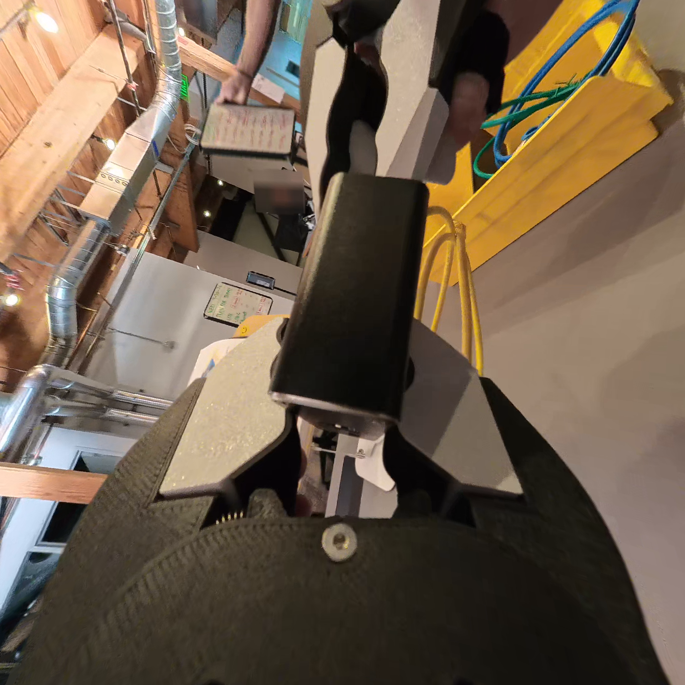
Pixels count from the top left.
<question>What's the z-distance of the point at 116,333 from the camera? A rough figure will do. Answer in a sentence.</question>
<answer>The point at 116,333 lies at roughly 4.1 meters from the camera.</answer>
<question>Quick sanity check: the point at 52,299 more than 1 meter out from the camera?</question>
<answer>yes</answer>
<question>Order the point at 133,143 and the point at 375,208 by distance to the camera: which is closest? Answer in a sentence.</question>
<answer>Of the point at 133,143 and the point at 375,208, the camera is closer to the point at 375,208.</answer>
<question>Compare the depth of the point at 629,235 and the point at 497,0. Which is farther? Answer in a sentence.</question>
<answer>Checking the point at 629,235 against the point at 497,0, the farther from the camera turns out to be the point at 629,235.</answer>
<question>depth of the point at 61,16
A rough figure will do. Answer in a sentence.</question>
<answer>From the look of it, the point at 61,16 is 2.7 meters from the camera.</answer>
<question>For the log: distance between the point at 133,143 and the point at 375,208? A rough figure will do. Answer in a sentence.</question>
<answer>Measured point to point, the point at 133,143 and the point at 375,208 are 4.5 meters apart.</answer>
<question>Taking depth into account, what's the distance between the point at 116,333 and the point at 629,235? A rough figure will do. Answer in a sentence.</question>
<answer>The segment joining the point at 116,333 and the point at 629,235 has a length of 5.2 meters.</answer>
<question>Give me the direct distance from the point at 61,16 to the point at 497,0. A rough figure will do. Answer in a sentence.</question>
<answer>As the crow flies, the point at 61,16 to the point at 497,0 is 4.8 meters.</answer>
